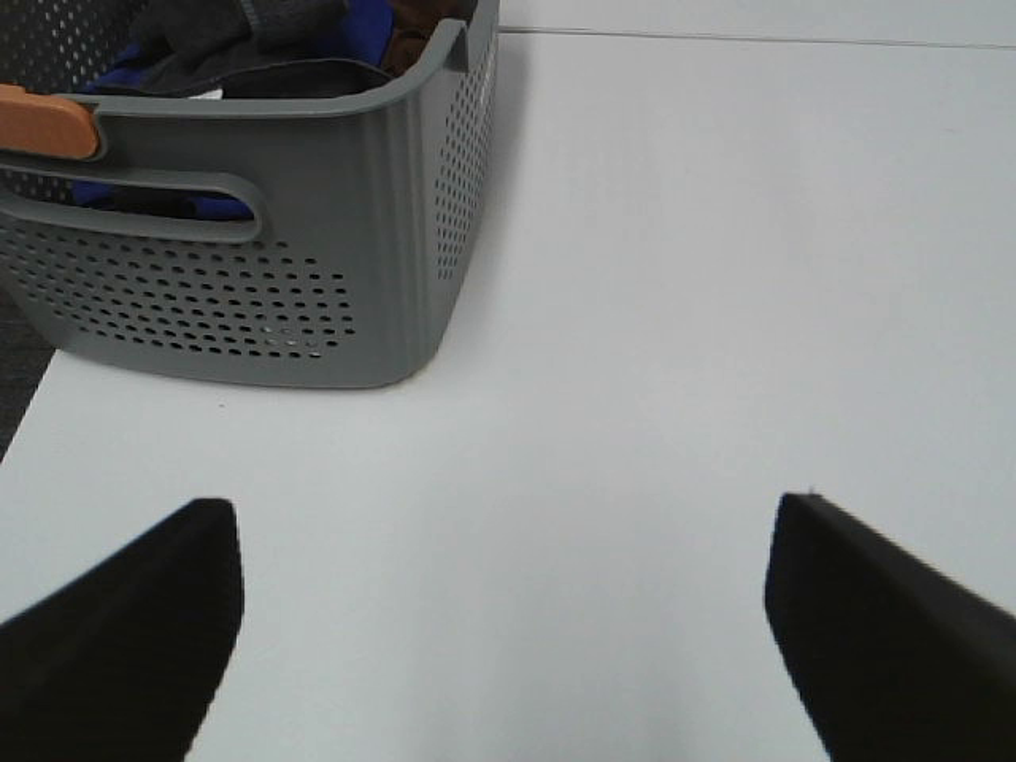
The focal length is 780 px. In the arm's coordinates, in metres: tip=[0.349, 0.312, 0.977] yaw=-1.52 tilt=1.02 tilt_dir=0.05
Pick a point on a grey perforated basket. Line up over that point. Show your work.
Grey perforated basket: pixel (318, 237)
Going straight down, the gripper lands: below the image
Error right in the image: about -0.077 m
Error up in the image: about 0.196 m
Image right, in the arm's axes = (cos(yaw), sin(yaw)) = (cos(-1.52), sin(-1.52)) = (0.051, -0.999)
Image up, in the arm's axes = (-sin(yaw), cos(yaw)) = (0.999, 0.051)
Move = error right * image right + error up * image up = -0.077 * (0.051, -0.999) + 0.196 * (0.999, 0.051) = (0.192, 0.087) m
Target = tip + move = (0.349, 0.312) + (0.192, 0.087) = (0.541, 0.399) m
Length of the move = sqrt(0.192^2 + 0.087^2) = 0.211 m
Lined up to begin with (within 0.02 m)? 0.211 >= 0.02, so no
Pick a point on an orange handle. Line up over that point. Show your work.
Orange handle: pixel (48, 124)
Going straight down, the gripper lands: below the image
Error right in the image: about -0.165 m
Error up in the image: about 0.192 m
Image right, in the arm's axes = (cos(yaw), sin(yaw)) = (cos(-1.52), sin(-1.52)) = (0.051, -0.999)
Image up, in the arm's axes = (-sin(yaw), cos(yaw)) = (0.999, 0.051)
Move = error right * image right + error up * image up = -0.165 * (0.051, -0.999) + 0.192 * (0.999, 0.051) = (0.183, 0.175) m
Target = tip + move = (0.349, 0.312) + (0.183, 0.175) = (0.532, 0.487) m
Length of the move = sqrt(0.183^2 + 0.175^2) = 0.253 m
Lined up to begin with (within 0.02 m)? 0.253 >= 0.02, so no
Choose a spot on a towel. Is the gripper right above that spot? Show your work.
Towel: pixel (238, 42)
Going straight down, the gripper lands: below the image
Error right in the image: about -0.156 m
Error up in the image: about 0.388 m
Image right, in the arm's axes = (cos(yaw), sin(yaw)) = (cos(-1.52), sin(-1.52)) = (0.051, -0.999)
Image up, in the arm's axes = (-sin(yaw), cos(yaw)) = (0.999, 0.051)
Move = error right * image right + error up * image up = -0.156 * (0.051, -0.999) + 0.388 * (0.999, 0.051) = (0.380, 0.176) m
Target = tip + move = (0.349, 0.312) + (0.380, 0.176) = (0.729, 0.488) m
Length of the move = sqrt(0.380^2 + 0.176^2) = 0.419 m
Lined up (within 0.02 m)? 0.419 >= 0.02, so no
